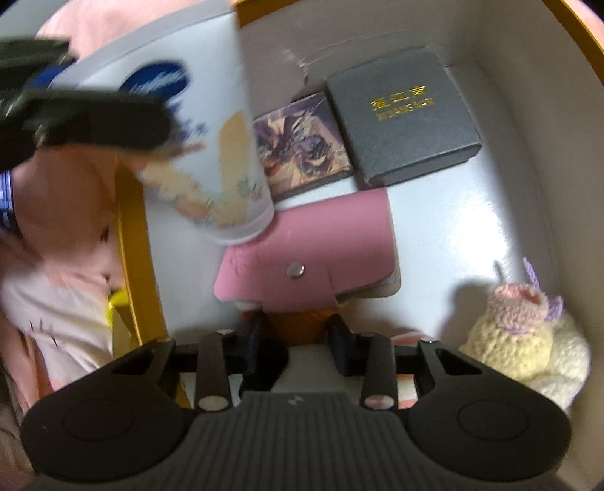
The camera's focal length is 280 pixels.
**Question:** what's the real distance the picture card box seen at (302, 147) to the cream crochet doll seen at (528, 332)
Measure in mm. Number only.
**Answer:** 152

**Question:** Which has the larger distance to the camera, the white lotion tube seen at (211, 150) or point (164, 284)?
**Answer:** point (164, 284)

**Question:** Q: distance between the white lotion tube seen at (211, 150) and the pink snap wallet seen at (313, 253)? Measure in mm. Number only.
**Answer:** 77

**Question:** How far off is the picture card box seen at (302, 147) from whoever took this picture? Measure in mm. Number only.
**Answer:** 157

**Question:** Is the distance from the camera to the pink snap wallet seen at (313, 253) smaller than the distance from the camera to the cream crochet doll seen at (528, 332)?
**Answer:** No.

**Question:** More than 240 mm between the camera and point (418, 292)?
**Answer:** No.

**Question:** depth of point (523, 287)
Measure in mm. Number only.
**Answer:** 95

